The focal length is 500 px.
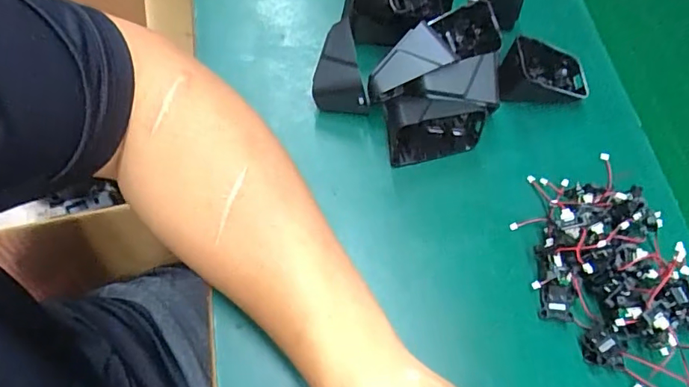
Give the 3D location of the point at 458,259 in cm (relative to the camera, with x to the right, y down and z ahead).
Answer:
(8.1, 4.7, 35.4)

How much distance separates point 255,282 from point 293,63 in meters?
0.203

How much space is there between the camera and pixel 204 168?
28.3 centimetres

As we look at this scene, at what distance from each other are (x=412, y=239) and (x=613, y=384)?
158 mm

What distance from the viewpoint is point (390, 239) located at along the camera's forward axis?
0.357 m

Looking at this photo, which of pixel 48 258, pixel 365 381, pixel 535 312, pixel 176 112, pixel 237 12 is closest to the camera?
pixel 365 381

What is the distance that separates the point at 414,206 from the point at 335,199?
58 millimetres

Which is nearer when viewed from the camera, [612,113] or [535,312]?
[535,312]

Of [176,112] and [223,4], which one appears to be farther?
[223,4]

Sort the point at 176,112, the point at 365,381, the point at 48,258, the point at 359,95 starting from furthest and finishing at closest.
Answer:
1. the point at 48,258
2. the point at 359,95
3. the point at 176,112
4. the point at 365,381

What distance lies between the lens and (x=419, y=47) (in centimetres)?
35.6

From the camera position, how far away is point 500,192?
0.373 metres

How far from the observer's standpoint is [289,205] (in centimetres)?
29.4

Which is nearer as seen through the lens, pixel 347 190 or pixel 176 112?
pixel 176 112

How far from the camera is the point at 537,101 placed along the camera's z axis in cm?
40.5

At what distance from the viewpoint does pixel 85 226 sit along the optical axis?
49.2 cm

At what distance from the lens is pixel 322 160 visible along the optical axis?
381 mm

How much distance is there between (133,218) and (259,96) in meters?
0.197

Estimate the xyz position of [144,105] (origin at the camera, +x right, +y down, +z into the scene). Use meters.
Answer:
(-0.113, -0.049, 0.282)

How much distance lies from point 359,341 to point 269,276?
0.198 ft

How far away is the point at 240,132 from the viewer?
0.977ft

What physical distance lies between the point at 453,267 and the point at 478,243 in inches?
0.99

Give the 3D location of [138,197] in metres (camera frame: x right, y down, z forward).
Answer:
(-0.120, 0.002, 0.293)
